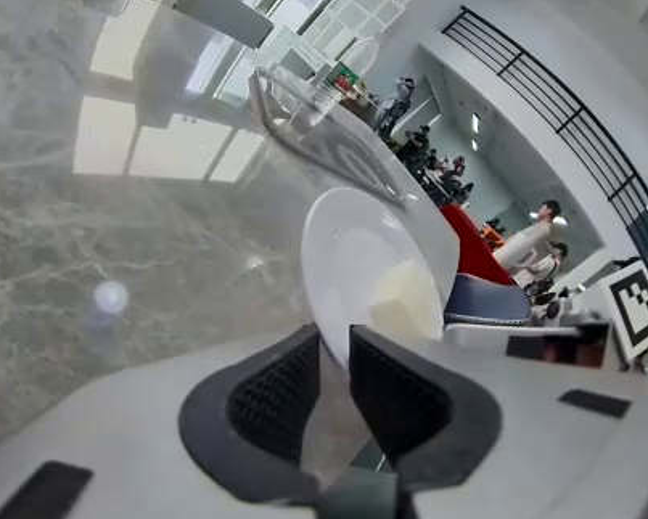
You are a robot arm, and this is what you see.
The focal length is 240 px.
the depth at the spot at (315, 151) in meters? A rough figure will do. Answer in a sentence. The camera is separated from the spot at (315, 151) by 0.3 m.
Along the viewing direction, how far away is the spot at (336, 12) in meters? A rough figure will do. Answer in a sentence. The camera sees the spot at (336, 12) at a depth of 2.1 m.
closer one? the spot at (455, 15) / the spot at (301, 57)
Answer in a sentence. When the spot at (455, 15) and the spot at (301, 57) are compared by distance to the camera, the closer is the spot at (301, 57).
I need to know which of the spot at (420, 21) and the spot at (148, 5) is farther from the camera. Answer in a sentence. Between the spot at (148, 5) and the spot at (420, 21), the one that lies farther from the camera is the spot at (420, 21).
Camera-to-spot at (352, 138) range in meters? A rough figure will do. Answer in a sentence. From the viewpoint of this photo, the spot at (352, 138) is 0.5 m away.
